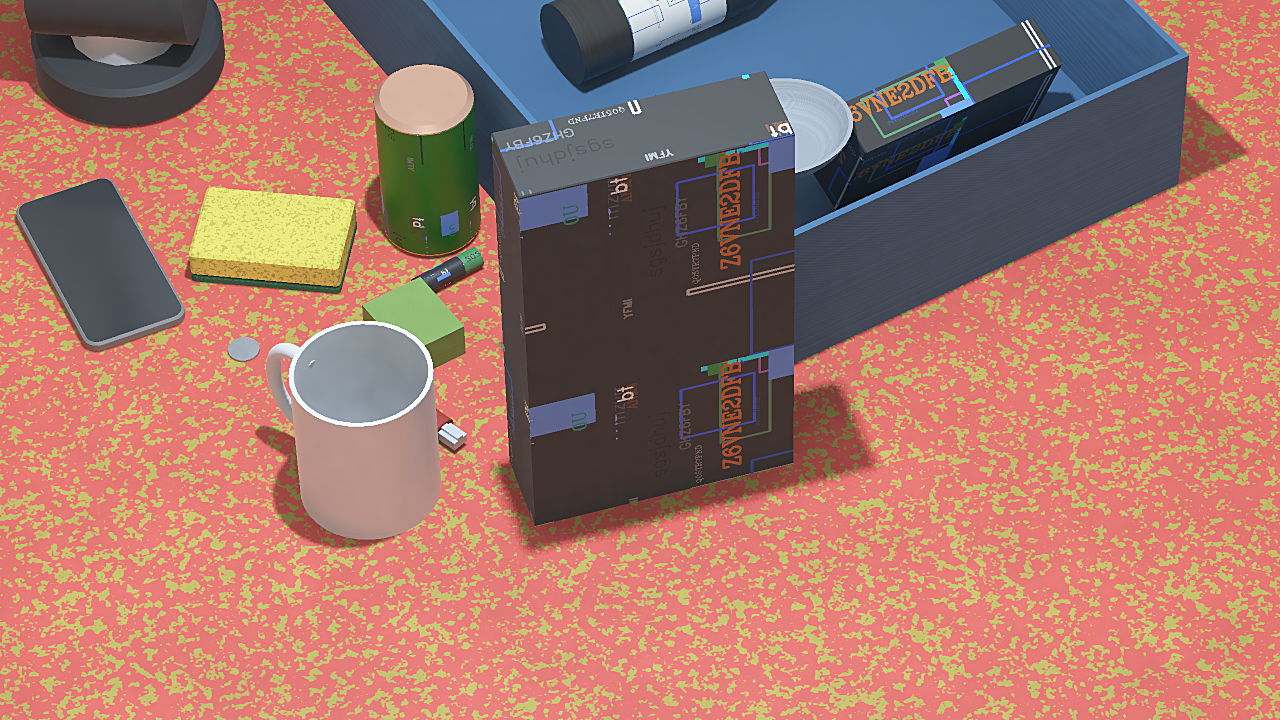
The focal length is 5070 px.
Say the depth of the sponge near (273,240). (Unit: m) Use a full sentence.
The sponge near (273,240) appears at a camera distance of 3.38 m.

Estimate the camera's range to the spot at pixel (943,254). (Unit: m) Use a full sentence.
In camera coordinates, the spot at pixel (943,254) has a depth of 3.34 m.

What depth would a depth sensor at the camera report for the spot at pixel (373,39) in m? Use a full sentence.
Looking through the camera, the spot at pixel (373,39) is about 3.52 m away.

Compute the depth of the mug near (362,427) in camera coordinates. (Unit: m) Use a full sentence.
The estimated depth of the mug near (362,427) from the camera is 3.16 m.

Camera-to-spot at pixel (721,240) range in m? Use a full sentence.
The distance from the camera to the spot at pixel (721,240) comes out to 3.10 m.

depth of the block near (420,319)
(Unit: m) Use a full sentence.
Seen from the camera, the block near (420,319) lies at a depth of 3.33 m.

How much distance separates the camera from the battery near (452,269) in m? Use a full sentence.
Seen from the camera, the battery near (452,269) lies at a depth of 3.38 m.

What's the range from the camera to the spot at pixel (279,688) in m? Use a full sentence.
Along the camera's viewing axis, the spot at pixel (279,688) is 3.15 m out.

